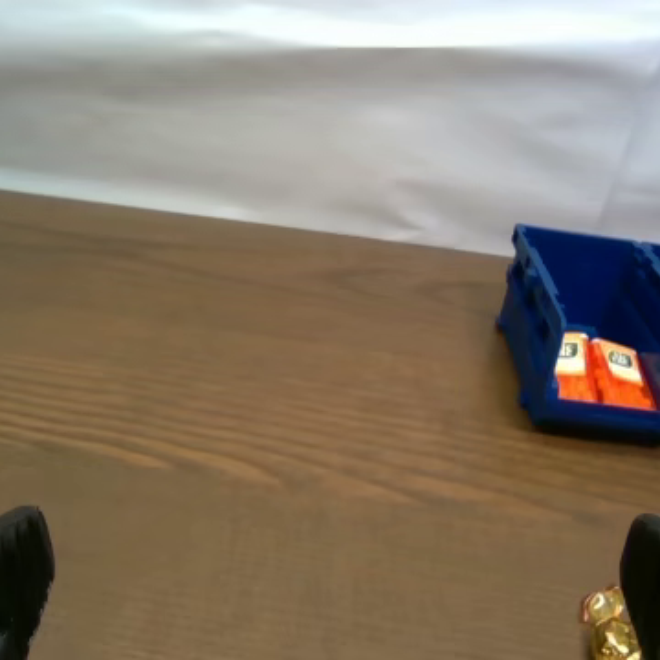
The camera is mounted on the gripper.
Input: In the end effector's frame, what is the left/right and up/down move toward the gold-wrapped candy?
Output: Approximately 0.119 meters right and 0.156 meters down.
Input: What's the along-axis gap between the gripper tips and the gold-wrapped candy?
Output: Something like 0.121 meters.
